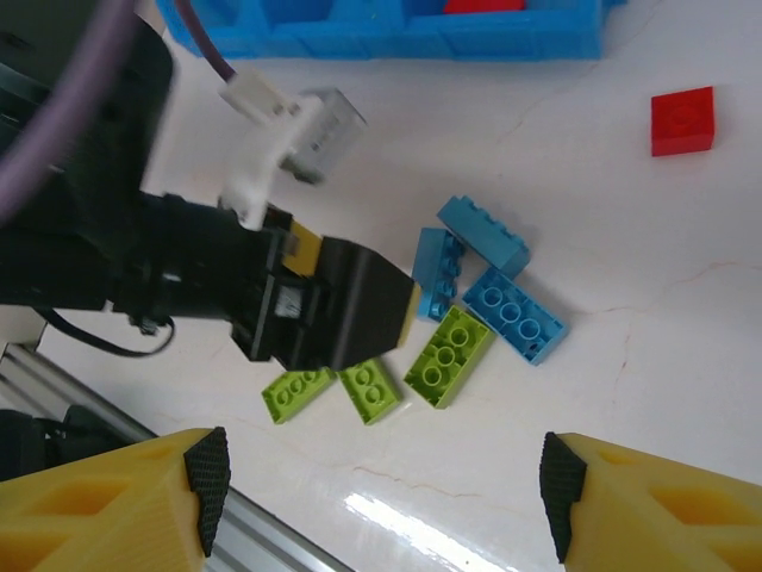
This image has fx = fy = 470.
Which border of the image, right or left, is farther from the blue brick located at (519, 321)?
left

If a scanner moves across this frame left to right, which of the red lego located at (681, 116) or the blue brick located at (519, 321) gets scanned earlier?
the blue brick

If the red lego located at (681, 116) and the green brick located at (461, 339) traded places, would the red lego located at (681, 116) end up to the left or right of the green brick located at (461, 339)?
left

